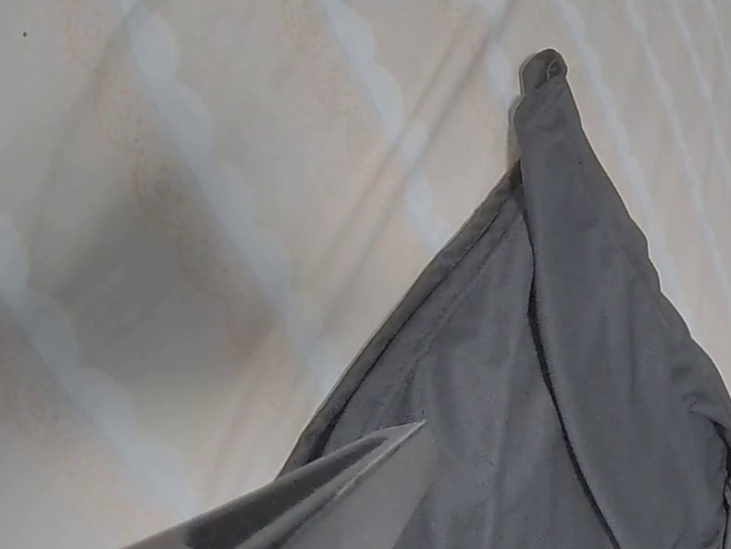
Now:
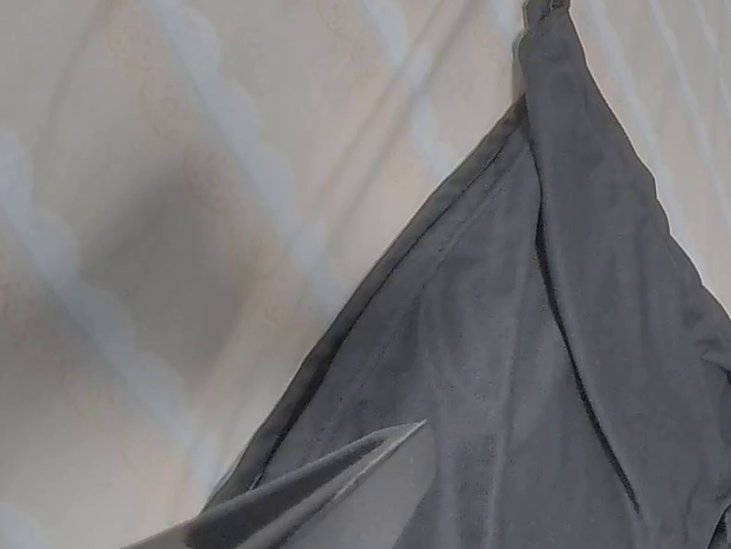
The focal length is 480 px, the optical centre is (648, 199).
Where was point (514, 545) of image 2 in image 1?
out of view
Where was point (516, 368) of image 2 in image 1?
[507, 435]
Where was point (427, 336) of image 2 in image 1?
[420, 409]
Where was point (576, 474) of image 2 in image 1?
[564, 531]
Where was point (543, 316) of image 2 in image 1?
[534, 381]
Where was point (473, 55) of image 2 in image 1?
[468, 124]
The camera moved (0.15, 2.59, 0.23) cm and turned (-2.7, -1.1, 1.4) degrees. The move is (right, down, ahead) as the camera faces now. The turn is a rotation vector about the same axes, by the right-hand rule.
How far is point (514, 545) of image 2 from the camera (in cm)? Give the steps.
Match in image 1: out of view, so can't triangulate
Estimated depth ≈ 21.2 cm
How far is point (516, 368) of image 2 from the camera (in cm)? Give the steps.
Match in image 1: (507, 435)
Lens distortion: too large to triangulate
Estimated depth ≈ 22.8 cm
